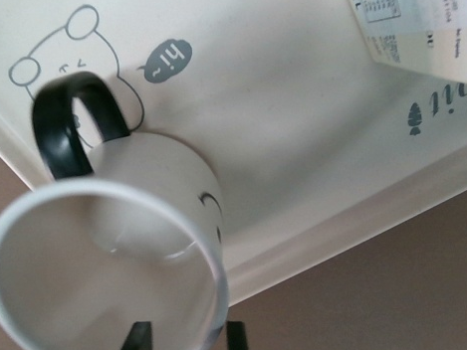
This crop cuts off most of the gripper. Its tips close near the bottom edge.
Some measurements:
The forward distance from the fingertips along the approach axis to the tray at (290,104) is 0.046 m.
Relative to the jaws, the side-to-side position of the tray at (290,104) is 0.050 m to the right.
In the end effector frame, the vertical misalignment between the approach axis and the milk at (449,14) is 0.122 m up.
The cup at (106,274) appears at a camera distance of 0.211 m.
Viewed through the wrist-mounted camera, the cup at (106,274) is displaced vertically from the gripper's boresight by 0.016 m up.
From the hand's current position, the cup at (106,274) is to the left.
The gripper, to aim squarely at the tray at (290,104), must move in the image up.
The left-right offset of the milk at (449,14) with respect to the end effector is 0.083 m to the right.
